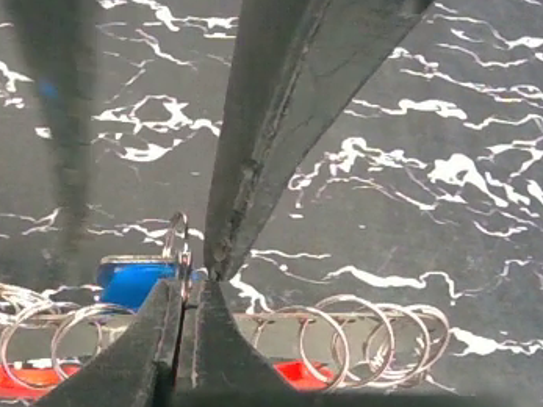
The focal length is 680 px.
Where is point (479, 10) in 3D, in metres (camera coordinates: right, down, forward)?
(0.172, -0.160, 0.580)

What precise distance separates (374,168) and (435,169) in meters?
0.047

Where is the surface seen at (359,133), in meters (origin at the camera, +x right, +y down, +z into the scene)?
(0.059, -0.048, 0.474)

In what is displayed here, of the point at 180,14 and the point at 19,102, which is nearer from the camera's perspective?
the point at 19,102

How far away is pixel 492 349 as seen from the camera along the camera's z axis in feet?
1.388

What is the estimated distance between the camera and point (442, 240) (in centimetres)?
45.2

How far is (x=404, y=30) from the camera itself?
10.8 centimetres

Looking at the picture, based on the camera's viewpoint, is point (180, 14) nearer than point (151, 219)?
No

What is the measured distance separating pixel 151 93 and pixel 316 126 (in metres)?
0.333

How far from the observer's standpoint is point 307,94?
11.6 cm

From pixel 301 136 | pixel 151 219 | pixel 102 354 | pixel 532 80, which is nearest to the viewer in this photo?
pixel 102 354

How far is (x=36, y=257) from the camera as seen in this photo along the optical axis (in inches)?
14.23

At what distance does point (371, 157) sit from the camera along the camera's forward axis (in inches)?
18.43

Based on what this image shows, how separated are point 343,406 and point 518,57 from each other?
581 millimetres

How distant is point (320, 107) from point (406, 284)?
32.4 cm

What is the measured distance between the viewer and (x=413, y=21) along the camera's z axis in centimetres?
10.6

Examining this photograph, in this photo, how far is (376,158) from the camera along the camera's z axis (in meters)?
0.468

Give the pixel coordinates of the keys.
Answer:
[133,284]
